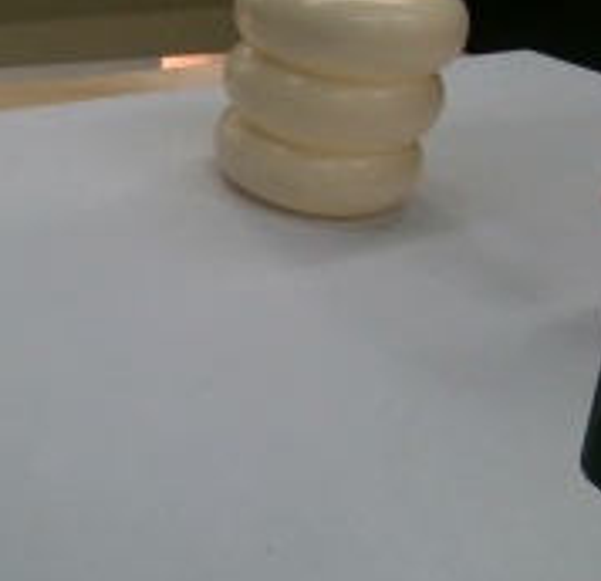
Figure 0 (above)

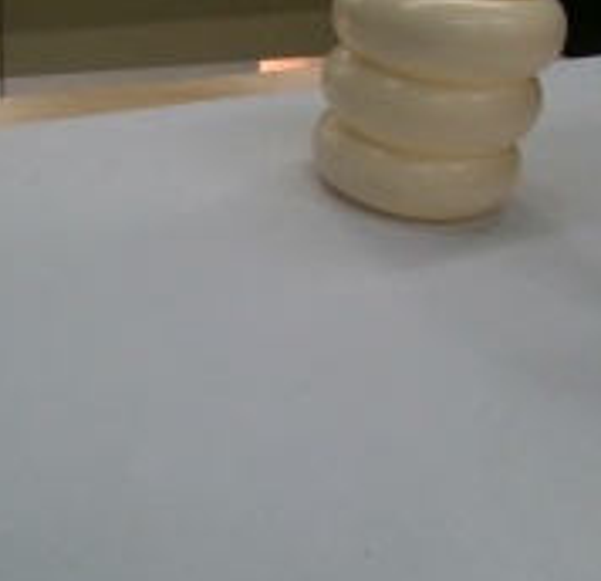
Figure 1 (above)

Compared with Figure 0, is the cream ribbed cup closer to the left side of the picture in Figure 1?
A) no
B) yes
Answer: A
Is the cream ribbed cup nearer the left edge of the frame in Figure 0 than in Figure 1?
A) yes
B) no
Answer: A
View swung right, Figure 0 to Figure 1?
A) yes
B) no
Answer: B
